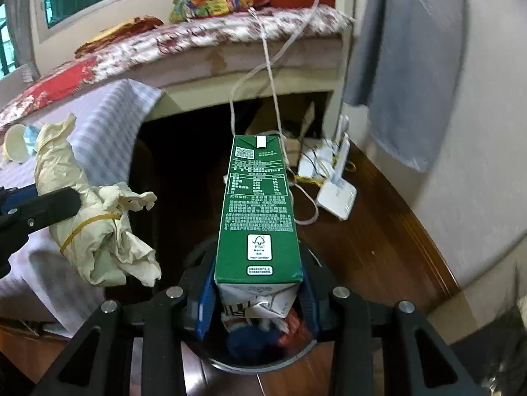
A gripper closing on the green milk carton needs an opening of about 3.7 centimetres.
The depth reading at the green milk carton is 9.1 centimetres.
